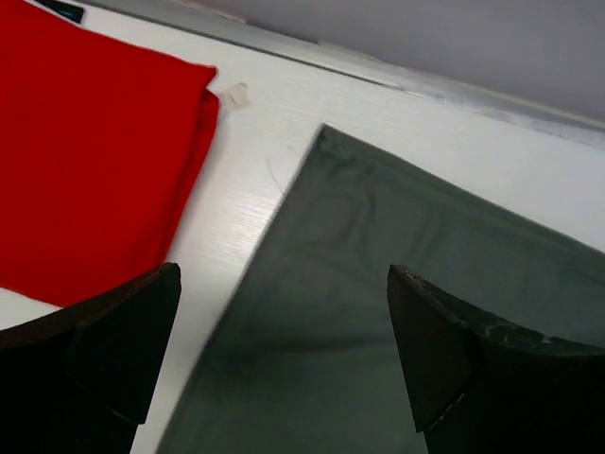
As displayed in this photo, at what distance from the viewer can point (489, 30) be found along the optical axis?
0.975 ft

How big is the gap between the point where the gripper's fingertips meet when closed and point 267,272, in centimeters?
17.6

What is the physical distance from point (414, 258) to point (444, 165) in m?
0.094

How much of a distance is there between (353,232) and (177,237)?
0.508ft

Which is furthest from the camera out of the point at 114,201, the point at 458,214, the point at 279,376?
the point at 458,214

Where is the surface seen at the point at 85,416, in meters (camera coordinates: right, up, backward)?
(-0.049, -0.043, -0.085)

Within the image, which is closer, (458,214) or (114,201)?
(114,201)

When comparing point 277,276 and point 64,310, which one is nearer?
point 64,310

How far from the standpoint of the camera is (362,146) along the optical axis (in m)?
0.344

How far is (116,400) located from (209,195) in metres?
0.244

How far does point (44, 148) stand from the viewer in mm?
271

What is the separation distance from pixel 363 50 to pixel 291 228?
190 mm

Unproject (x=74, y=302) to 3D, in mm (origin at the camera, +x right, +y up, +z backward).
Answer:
(-161, -52, -267)

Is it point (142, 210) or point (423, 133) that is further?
point (423, 133)

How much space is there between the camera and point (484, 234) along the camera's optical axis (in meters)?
0.341

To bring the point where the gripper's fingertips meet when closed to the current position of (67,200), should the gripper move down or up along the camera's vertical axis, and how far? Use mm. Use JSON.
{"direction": "up", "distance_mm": 39}

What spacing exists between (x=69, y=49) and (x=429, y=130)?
311 mm

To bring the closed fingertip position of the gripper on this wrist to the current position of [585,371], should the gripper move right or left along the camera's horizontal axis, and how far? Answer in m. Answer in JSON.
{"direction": "right", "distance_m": 0.042}

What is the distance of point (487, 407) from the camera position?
71mm

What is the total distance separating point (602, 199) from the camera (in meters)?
0.354

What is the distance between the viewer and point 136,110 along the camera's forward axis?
0.907 ft

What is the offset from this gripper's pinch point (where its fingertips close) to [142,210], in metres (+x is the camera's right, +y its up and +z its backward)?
(-0.106, 0.031, -0.119)

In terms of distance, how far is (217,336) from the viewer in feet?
1.031

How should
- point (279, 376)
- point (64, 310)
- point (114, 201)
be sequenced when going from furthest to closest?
point (279, 376)
point (114, 201)
point (64, 310)

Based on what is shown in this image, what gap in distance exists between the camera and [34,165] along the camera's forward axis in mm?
270

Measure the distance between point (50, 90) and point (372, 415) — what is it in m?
0.365

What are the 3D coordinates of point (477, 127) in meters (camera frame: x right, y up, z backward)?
(0.175, 0.099, -0.354)
